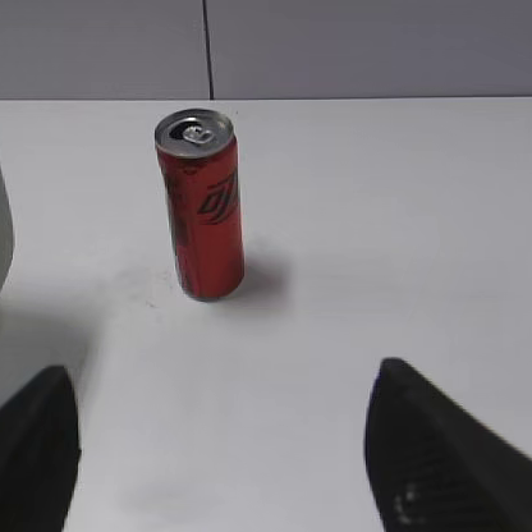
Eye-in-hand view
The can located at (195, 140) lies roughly 30.6 centimetres from the fingertips.
